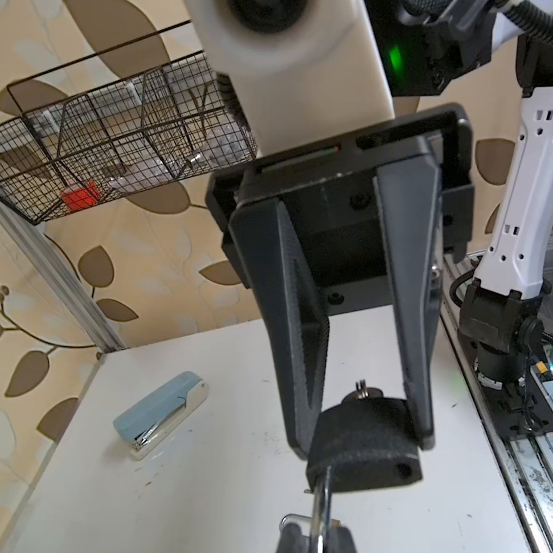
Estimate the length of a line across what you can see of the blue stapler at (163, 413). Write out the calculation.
True span ≈ 6.8 cm
Endpoints: (148, 394), (175, 428)
Span in pixels = √((175 - 148)² + (428 - 394)²) = 43 px
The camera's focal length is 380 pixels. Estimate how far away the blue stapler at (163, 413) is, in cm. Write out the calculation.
Depth = focal length × true span / span in pixels = 380 × 6.8 / 43 = 60.1 cm
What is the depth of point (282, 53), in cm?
9.1
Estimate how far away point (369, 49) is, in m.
0.108
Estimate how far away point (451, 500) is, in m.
0.441
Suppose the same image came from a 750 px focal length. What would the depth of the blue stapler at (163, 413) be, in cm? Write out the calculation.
Depth = focal length × true span / span in pixels = 750 × 6.8 / 43 = 118.6 cm
